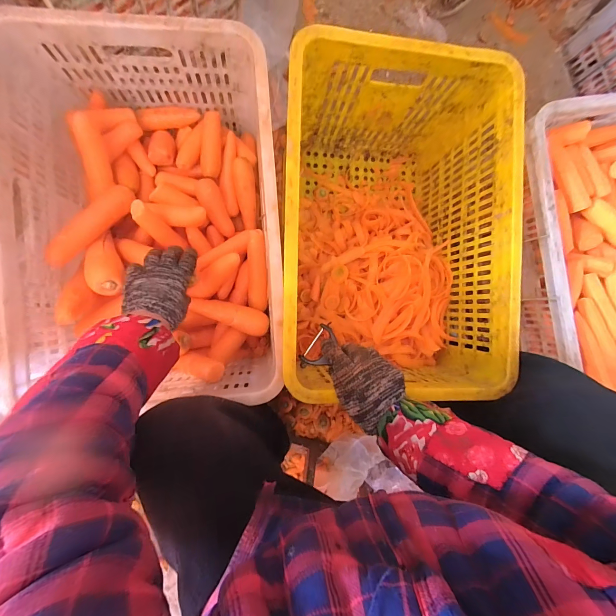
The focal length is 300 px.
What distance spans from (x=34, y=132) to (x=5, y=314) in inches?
10.91

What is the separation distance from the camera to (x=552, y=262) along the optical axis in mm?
514

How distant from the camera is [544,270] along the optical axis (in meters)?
0.534

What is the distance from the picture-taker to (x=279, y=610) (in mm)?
158

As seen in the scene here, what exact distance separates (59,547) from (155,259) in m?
0.364

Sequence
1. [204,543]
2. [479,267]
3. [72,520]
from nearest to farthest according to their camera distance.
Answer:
[72,520], [204,543], [479,267]

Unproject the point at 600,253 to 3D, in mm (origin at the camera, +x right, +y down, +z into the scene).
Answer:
(533, -99, 554)

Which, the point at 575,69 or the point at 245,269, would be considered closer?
the point at 245,269

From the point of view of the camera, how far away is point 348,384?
0.386 m

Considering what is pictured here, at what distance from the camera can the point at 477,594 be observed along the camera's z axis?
0.558 feet

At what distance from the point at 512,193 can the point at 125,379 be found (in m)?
0.572

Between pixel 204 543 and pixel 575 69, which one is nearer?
pixel 204 543

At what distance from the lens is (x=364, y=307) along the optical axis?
0.594 meters

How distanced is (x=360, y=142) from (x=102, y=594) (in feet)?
2.645

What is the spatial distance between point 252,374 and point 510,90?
0.612 m

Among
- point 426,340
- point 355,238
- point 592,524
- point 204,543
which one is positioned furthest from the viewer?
point 355,238

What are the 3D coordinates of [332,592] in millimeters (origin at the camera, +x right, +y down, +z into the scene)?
(13, 146, 156)

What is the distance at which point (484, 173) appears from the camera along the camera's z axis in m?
0.526

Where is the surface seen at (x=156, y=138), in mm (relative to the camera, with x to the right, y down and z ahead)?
(-270, -302, 540)

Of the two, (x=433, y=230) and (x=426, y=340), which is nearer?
(x=426, y=340)

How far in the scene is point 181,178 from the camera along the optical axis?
1.830ft

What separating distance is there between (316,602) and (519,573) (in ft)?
0.362

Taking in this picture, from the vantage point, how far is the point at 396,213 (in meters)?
0.716
